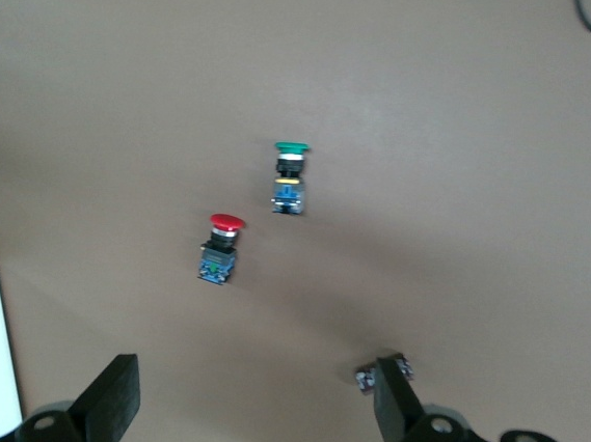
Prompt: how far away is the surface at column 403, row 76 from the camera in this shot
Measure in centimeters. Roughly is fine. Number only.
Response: 44

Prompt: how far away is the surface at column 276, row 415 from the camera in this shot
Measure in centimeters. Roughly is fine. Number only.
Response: 52

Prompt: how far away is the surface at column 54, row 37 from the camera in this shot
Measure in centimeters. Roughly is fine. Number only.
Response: 49

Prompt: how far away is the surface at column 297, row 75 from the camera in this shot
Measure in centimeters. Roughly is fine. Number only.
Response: 45

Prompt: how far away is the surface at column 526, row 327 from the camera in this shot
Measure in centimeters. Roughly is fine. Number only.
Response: 46

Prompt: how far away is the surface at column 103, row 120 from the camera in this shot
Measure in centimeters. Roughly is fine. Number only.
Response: 49

